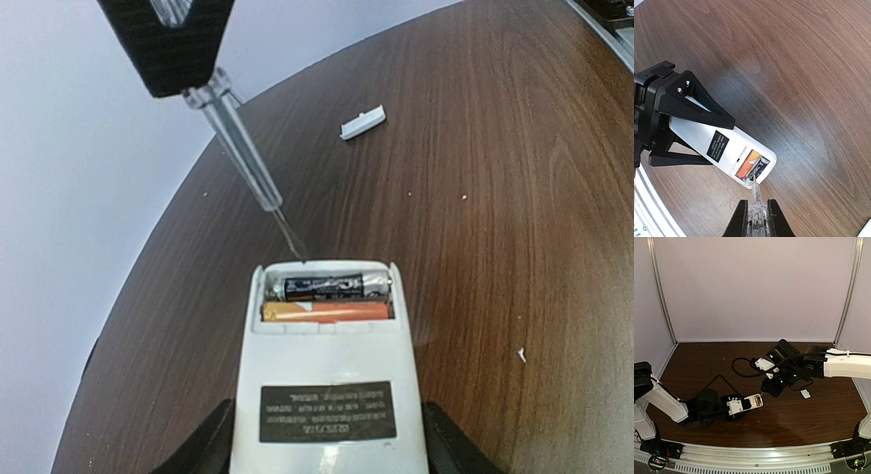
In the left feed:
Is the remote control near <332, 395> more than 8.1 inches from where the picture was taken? No
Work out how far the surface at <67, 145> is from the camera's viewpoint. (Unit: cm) I'd say 46.6 centimeters.
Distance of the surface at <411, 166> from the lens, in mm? Maybe 245 millimeters.
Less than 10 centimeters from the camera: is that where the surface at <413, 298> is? No
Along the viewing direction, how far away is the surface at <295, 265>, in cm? I'd estimate 12.5 centimeters.
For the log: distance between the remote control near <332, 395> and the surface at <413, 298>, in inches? approx 4.2 inches
